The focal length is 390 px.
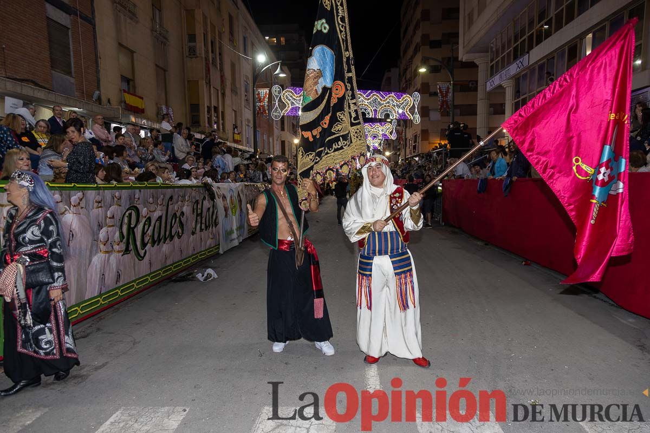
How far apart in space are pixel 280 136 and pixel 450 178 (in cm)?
4001

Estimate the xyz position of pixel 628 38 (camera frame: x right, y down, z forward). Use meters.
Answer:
(2.68, -1.57, 3.43)

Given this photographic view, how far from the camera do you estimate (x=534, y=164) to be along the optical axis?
3.79m

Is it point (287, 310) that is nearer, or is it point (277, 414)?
point (277, 414)

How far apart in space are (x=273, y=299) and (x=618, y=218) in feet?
11.5

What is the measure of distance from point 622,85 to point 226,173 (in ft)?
37.9

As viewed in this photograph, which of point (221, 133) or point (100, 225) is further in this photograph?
point (221, 133)

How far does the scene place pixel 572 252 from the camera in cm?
692

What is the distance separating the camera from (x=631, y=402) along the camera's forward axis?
3287 millimetres

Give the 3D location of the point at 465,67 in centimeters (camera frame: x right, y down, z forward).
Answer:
(1830, -1936, 5062)

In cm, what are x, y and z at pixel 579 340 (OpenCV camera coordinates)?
(300, 146, 459)

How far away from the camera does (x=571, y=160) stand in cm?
369

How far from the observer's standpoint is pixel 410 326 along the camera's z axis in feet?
13.1

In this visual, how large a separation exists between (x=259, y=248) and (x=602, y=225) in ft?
29.4

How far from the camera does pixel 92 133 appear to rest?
1040cm

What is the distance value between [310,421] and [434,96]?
176ft

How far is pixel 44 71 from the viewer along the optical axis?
41.6 ft

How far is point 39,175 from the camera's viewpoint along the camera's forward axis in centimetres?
681

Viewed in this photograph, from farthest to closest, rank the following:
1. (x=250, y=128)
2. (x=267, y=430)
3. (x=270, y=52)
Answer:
(x=270, y=52)
(x=250, y=128)
(x=267, y=430)

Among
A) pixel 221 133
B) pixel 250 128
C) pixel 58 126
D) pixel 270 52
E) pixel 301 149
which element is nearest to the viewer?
pixel 301 149

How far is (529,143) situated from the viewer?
3.79 meters

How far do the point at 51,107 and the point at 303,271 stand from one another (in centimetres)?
1283

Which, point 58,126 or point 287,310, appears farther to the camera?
point 58,126
